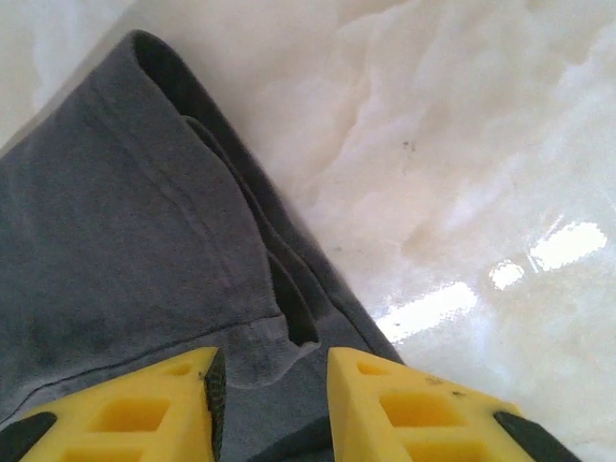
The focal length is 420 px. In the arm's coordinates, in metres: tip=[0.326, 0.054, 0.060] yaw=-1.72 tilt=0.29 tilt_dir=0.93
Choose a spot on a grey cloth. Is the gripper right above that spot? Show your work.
Grey cloth: pixel (128, 241)
Going straight down, the gripper lands at: (311, 273)
Gap right in the picture ≈ -0.061 m
Gap up in the picture ≈ 0.008 m
Picture right, in the arm's axes = (cos(yaw), sin(yaw)) = (cos(-1.72), sin(-1.72)) = (-0.149, -0.989)
Picture up, in the arm's axes = (-sin(yaw), cos(yaw)) = (0.989, -0.149)
Move = gap right * picture right + gap up * picture up = -0.061 * (-0.149, -0.989) + 0.008 * (0.989, -0.149) = (0.017, 0.059) m
Target = tip + move = (0.326, 0.054) + (0.017, 0.059) = (0.343, 0.113) m
Length of the move = sqrt(0.017^2 + 0.059^2) = 0.061 m
Lined up (within 0.02 m)? 0.061 >= 0.02, so no
